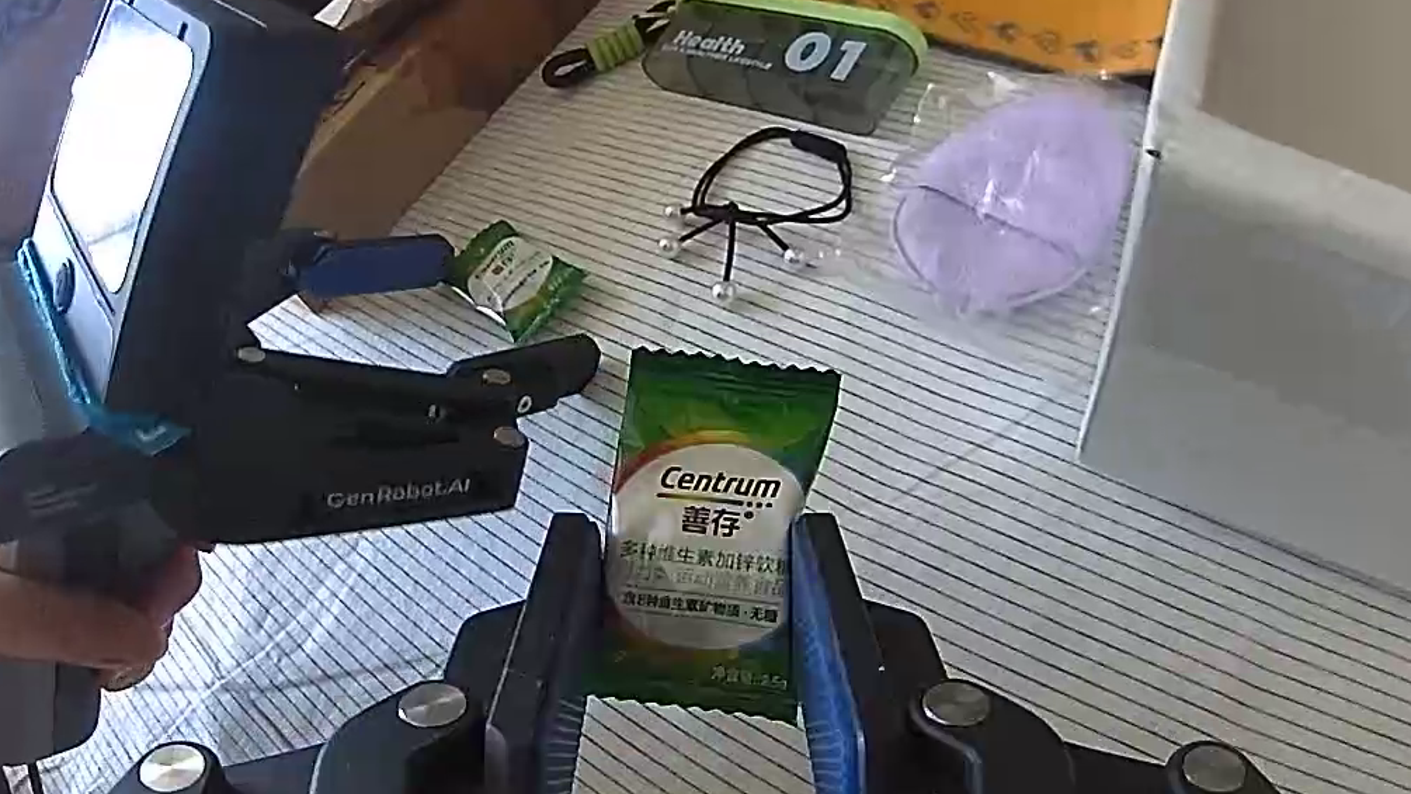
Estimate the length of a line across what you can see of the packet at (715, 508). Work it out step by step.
Physical size: about 5.0 cm
Edges: (690, 704), (735, 361)
Size in the image = sqrt((735 - 690)^2 + (704 - 361)^2) = 346 px
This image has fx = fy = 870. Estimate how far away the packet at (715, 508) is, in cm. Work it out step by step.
Distance = focal length * physical size / size in the image = 870 * 5.0 / 346 = 12.6 cm
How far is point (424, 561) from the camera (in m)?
0.24
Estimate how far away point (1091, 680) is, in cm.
17.0
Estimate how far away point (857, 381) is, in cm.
23.6
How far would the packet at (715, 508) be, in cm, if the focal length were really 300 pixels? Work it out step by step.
Distance = focal length * physical size / size in the image = 300 * 5.0 / 346 = 4.3 cm
